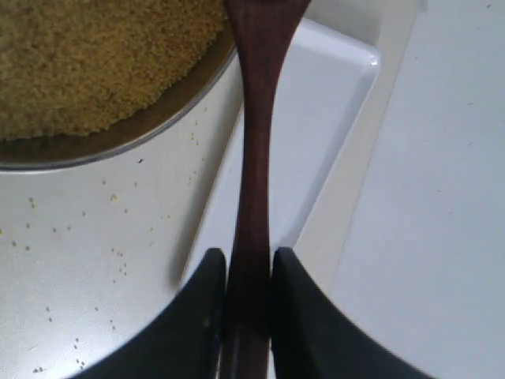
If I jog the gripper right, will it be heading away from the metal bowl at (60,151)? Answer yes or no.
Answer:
Yes.
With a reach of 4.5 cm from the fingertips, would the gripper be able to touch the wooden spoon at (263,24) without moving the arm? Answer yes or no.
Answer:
No.
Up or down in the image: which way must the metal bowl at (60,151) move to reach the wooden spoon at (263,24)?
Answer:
Up.
